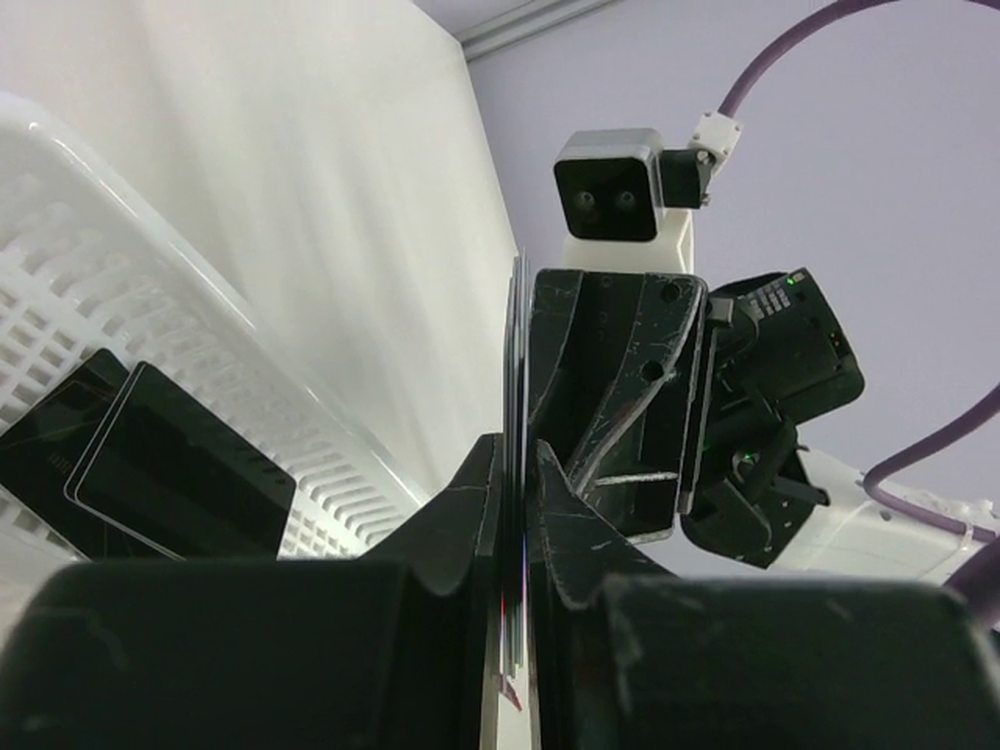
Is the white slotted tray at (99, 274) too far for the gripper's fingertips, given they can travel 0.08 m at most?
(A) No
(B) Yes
(B)
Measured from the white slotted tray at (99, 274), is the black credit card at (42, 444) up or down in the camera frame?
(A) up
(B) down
(B)
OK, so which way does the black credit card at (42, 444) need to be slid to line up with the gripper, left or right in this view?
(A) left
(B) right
(B)
